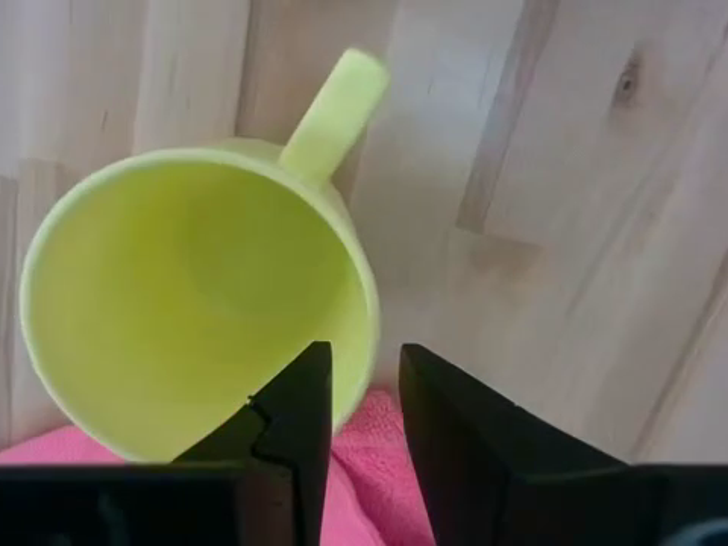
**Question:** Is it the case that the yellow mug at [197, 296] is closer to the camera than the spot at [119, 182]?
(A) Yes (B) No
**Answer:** (B) No

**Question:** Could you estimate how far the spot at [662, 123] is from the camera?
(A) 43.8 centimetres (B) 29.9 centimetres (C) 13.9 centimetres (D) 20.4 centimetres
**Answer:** (D) 20.4 centimetres

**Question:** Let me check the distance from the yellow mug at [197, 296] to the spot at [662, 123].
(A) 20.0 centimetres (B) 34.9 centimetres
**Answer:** (A) 20.0 centimetres

